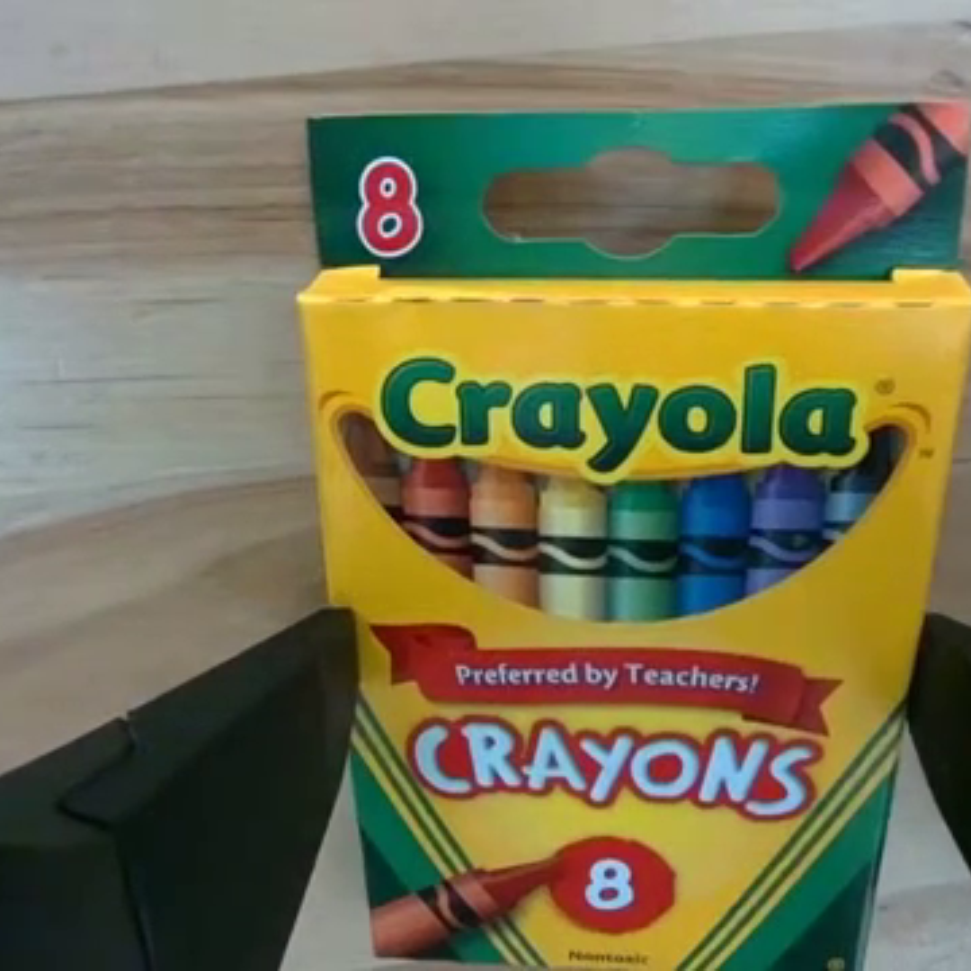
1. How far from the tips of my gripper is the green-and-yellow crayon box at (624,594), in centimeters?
1.5 centimeters
